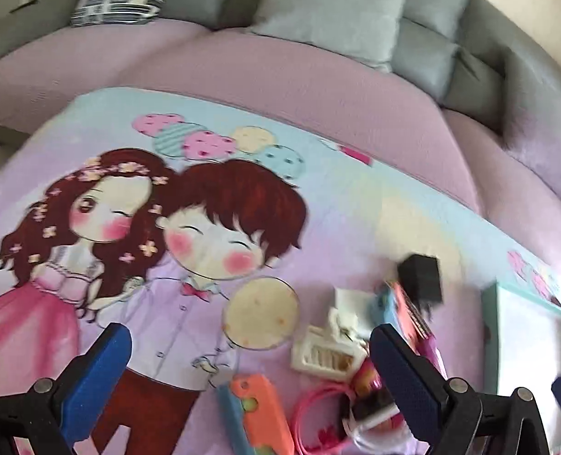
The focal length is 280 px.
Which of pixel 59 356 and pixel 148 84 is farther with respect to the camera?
pixel 148 84

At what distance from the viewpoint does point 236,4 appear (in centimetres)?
72.2

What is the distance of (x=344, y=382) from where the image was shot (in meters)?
0.191

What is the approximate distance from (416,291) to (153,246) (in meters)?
0.250

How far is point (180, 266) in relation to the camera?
0.229m

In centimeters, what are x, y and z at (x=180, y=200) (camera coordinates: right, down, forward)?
(-9.7, -2.7, 26.1)

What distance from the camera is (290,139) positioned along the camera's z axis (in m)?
0.362

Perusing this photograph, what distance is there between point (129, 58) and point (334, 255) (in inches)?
24.60

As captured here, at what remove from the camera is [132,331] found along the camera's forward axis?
7.32 inches

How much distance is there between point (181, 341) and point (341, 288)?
0.147m

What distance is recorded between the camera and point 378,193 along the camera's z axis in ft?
1.112

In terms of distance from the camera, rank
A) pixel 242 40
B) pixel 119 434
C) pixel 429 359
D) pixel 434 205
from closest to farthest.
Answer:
1. pixel 119 434
2. pixel 429 359
3. pixel 434 205
4. pixel 242 40

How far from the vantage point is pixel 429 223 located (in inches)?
13.12

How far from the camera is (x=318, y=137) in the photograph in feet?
1.281

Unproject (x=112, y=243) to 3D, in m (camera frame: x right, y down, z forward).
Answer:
(-0.151, 0.013, 0.221)

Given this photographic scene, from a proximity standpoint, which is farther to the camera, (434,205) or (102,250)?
(434,205)

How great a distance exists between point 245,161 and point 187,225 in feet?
0.354

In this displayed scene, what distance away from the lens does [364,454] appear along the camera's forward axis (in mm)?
168

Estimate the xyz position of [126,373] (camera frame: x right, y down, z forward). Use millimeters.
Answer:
(-113, 109, 166)

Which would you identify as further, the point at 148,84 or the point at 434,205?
the point at 148,84

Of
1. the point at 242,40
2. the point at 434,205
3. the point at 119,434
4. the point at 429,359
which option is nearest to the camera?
the point at 119,434

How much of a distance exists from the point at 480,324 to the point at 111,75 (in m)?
0.766

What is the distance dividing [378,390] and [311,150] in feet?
0.942
